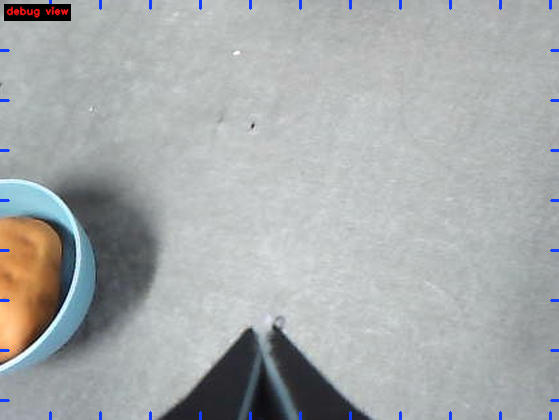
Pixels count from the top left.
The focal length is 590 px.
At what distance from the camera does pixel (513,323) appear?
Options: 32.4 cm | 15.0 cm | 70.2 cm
32.4 cm

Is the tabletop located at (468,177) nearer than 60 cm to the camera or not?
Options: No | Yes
Yes

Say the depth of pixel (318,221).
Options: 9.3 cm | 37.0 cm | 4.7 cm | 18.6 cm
37.0 cm

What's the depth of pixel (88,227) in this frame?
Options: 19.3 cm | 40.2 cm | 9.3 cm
40.2 cm

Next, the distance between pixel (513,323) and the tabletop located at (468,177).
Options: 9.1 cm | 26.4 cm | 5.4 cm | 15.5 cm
9.1 cm

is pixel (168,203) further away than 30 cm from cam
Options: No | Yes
Yes

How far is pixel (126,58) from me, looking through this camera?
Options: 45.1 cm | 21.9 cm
45.1 cm

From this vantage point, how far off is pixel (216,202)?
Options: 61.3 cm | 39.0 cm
39.0 cm

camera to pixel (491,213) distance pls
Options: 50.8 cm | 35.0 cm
35.0 cm

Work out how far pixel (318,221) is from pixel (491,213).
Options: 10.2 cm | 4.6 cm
10.2 cm

